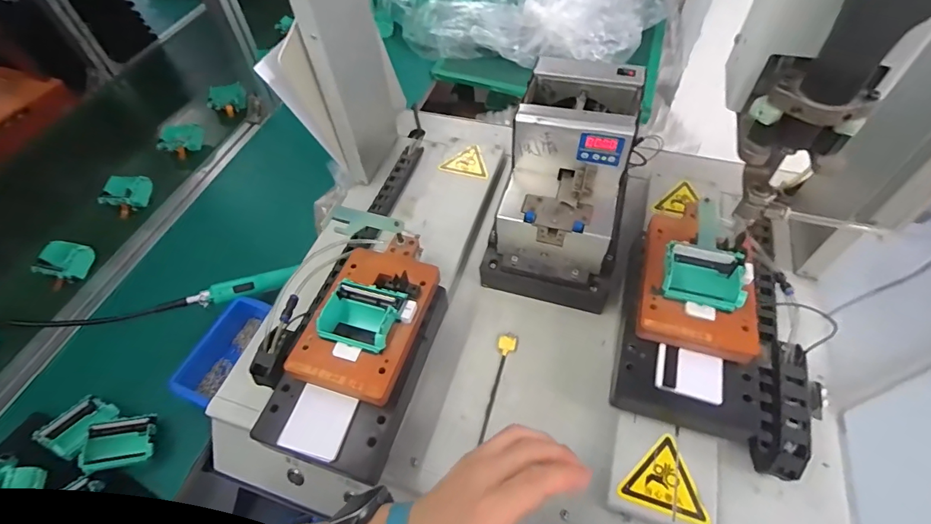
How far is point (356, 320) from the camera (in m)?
0.42
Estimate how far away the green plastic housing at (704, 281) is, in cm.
43.1
